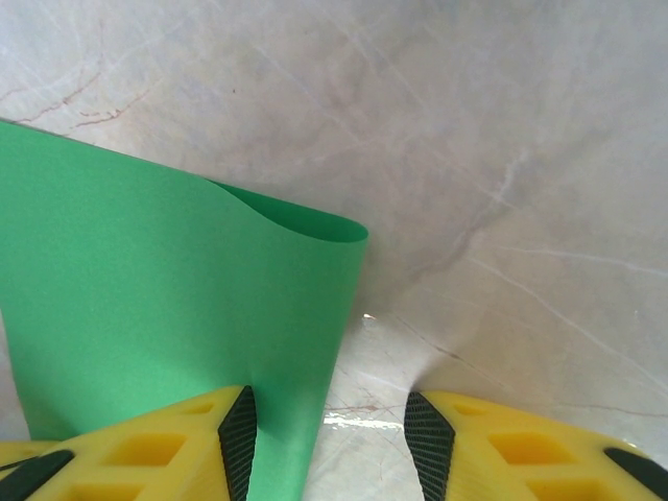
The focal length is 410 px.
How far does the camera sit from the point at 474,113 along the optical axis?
0.202 ft

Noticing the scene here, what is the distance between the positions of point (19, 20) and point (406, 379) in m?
0.10

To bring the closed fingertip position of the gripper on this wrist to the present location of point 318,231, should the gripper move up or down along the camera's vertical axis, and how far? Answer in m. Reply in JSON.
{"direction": "up", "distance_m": 0.039}

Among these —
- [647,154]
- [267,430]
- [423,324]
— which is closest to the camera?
[647,154]

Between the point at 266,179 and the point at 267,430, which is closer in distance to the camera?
the point at 266,179

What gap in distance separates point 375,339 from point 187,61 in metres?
0.06

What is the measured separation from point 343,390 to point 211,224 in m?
0.05

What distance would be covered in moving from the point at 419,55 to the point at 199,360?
80 mm

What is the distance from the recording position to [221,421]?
73mm

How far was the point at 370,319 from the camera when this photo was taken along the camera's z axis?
82 mm

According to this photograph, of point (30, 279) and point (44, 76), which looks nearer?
point (44, 76)

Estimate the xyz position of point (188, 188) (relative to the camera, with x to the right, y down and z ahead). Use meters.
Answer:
(-0.027, -0.012, 0.079)

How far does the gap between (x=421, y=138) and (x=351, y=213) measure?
18mm

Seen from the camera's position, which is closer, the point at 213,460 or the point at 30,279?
the point at 213,460

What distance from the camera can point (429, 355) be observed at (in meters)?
0.08

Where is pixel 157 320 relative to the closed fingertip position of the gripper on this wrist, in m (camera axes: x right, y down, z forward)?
(-0.042, -0.019, 0.003)

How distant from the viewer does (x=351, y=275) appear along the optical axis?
0.256 feet

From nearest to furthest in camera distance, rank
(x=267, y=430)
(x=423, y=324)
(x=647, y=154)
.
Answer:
(x=647, y=154)
(x=423, y=324)
(x=267, y=430)

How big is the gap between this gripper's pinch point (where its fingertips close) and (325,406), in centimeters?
0.4

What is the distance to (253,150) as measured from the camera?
73 mm

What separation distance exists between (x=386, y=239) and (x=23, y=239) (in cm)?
8.6

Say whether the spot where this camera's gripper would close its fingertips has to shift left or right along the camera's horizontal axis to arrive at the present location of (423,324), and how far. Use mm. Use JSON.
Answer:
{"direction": "right", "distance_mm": 17}

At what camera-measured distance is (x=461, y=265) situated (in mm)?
73

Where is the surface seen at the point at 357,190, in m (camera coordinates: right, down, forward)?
(0.005, -0.011, 0.071)

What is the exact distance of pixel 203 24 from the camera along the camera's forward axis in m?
0.07

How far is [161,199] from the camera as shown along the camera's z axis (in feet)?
0.27

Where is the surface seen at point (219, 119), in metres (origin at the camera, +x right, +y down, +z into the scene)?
(-0.019, -0.023, 0.072)
